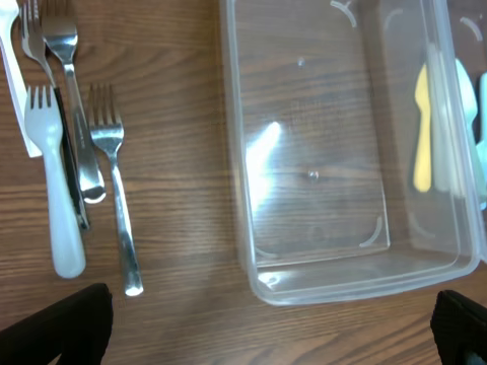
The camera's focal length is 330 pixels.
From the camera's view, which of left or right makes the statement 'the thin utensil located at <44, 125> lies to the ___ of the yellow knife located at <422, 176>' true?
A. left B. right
A
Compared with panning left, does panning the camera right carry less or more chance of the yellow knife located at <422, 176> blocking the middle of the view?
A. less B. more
B
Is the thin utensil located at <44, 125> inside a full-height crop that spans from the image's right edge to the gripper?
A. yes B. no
B
